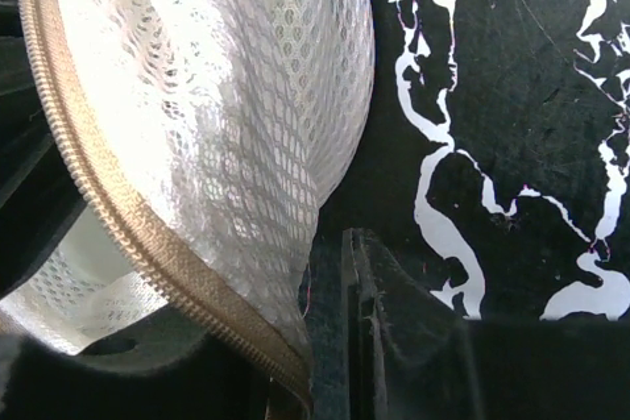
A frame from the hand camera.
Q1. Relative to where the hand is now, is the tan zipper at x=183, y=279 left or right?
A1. Left, no doubt.

